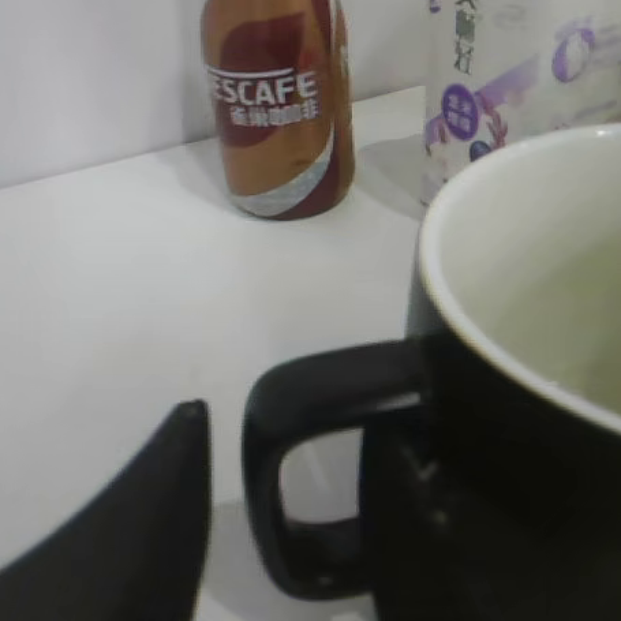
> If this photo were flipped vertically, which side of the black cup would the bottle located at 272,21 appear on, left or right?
left
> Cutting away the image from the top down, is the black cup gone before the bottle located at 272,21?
no
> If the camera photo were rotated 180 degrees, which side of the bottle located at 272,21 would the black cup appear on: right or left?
left
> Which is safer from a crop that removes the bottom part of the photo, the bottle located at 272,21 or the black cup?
the bottle
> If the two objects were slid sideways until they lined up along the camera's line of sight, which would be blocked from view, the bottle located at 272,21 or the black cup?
the bottle
